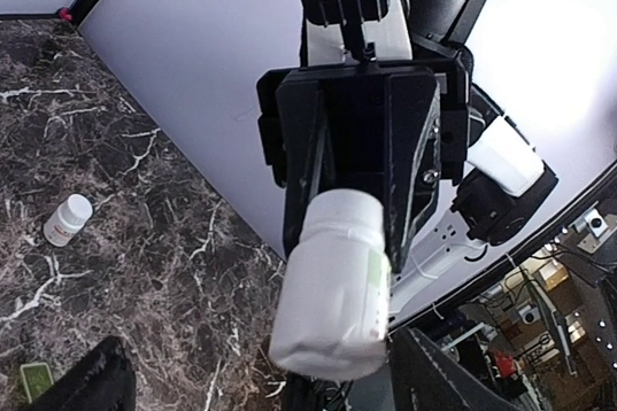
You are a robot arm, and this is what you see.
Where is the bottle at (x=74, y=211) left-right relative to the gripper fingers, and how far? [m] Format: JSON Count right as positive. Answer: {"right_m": -0.181}
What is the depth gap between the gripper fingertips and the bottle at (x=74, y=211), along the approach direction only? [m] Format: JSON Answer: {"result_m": 0.236}
